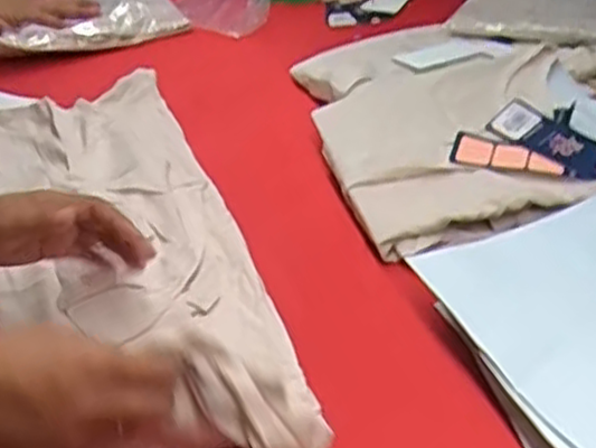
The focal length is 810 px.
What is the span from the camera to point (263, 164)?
91.9 centimetres

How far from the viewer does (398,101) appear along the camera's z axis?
2.582ft

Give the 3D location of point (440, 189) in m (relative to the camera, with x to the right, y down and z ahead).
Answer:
(0.123, -0.029, 0.712)

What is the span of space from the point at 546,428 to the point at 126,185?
0.43m

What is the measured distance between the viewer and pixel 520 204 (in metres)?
0.68

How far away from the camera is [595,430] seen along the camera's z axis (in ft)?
1.57

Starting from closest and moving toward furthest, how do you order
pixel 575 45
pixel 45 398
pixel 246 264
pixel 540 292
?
pixel 45 398
pixel 540 292
pixel 246 264
pixel 575 45

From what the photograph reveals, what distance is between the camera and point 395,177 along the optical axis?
728 millimetres

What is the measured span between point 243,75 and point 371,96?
0.747 feet

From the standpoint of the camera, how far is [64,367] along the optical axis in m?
0.40

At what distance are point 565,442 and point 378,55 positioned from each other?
1.768 ft

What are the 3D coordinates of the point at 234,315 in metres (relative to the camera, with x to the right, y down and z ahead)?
(-0.050, 0.071, 0.627)

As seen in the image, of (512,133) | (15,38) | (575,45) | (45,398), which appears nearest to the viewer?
(45,398)

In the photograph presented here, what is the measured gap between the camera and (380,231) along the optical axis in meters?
0.68

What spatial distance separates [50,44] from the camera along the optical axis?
103.1cm

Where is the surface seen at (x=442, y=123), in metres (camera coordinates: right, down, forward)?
(0.134, -0.093, 0.768)

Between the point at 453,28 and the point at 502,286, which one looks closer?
the point at 502,286

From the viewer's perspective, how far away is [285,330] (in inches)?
23.52

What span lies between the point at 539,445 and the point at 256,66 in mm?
645

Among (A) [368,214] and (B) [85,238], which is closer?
(B) [85,238]

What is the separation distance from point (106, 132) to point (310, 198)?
225 mm

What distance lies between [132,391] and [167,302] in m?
0.22
